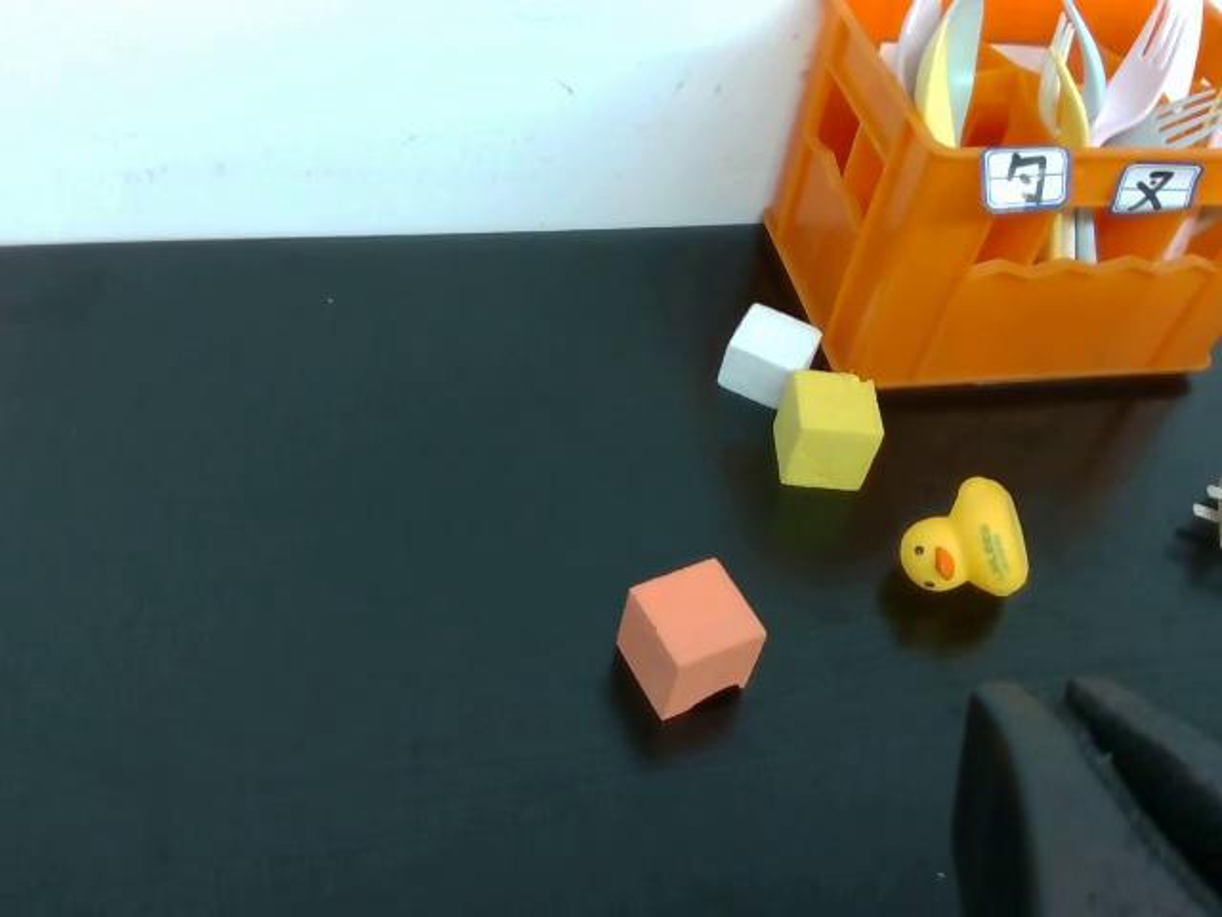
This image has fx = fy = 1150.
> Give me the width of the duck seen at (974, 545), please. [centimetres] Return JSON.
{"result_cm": 4.7}
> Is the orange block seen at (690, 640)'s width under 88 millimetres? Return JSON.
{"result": true}
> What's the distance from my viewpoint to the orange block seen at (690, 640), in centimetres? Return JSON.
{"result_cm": 41.2}
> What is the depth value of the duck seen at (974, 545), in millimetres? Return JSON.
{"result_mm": 476}
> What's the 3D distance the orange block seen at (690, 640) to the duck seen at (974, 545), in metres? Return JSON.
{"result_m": 0.141}
